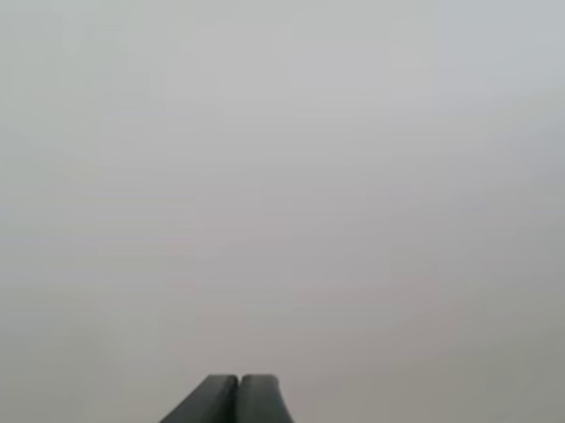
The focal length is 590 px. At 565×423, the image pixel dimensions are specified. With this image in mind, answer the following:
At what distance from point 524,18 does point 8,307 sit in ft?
1.78

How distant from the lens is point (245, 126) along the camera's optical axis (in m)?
0.54

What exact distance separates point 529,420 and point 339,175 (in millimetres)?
291

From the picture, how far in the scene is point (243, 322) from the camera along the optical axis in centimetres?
54.2

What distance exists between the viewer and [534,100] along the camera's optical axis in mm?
536

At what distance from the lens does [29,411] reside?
1.781ft

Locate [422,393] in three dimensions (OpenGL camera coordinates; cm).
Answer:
(13.1, -17.0, -53.3)

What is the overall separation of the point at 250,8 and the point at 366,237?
22.9 cm

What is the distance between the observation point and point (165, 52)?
532 millimetres

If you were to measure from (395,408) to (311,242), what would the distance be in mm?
174

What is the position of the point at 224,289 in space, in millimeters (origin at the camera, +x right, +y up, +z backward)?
(-53, -73, -544)

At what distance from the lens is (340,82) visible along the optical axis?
0.54 m

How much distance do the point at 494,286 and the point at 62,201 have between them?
402 millimetres

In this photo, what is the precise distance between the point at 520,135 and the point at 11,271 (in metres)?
0.48

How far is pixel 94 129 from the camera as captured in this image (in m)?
0.53

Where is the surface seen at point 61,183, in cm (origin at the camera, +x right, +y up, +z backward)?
(-19.6, 2.4, -53.2)

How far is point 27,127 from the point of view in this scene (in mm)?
531

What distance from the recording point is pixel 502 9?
537 mm
